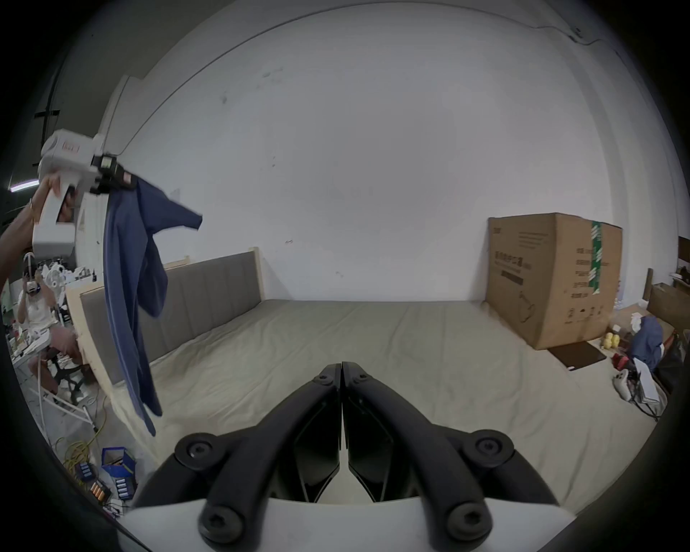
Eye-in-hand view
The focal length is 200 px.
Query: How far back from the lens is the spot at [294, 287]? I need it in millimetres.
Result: Around 1360 millimetres.
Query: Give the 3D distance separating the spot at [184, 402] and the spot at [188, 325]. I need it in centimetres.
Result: Looks like 49.0 centimetres.
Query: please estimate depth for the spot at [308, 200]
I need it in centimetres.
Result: 121.1 centimetres, roughly.
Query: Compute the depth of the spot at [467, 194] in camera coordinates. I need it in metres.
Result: The camera is 0.975 metres from the spot at [467, 194].
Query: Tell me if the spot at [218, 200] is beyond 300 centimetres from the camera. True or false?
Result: false
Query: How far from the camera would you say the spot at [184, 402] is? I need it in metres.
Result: It's 0.399 metres away.
